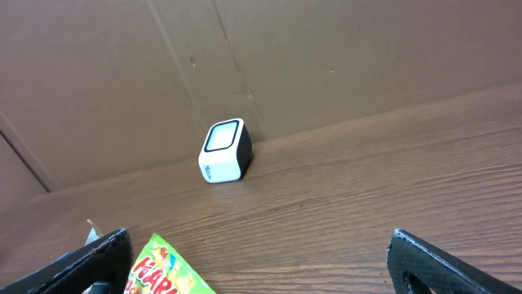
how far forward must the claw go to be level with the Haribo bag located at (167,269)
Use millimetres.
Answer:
158
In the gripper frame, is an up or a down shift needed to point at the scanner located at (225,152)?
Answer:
down
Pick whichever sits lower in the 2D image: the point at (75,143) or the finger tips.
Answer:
the finger tips
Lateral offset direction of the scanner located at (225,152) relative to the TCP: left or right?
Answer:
left
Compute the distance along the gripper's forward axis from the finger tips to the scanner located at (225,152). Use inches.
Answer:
15.6
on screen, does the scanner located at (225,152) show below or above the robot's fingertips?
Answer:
above
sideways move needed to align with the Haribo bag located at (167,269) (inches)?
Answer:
left: 4.4
